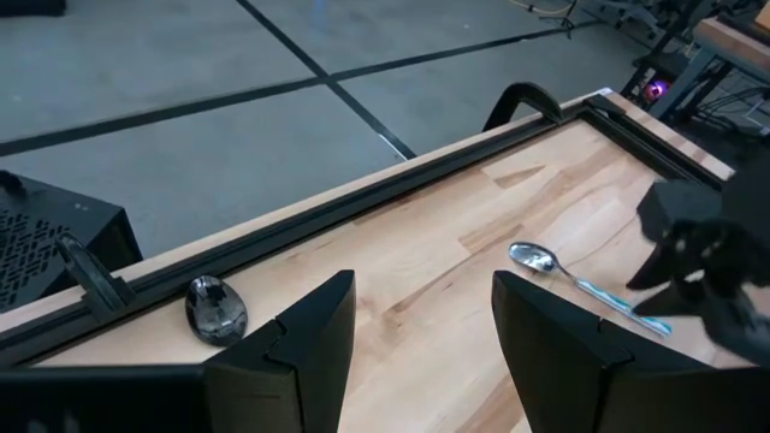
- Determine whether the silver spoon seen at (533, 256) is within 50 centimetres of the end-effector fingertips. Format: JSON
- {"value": true}
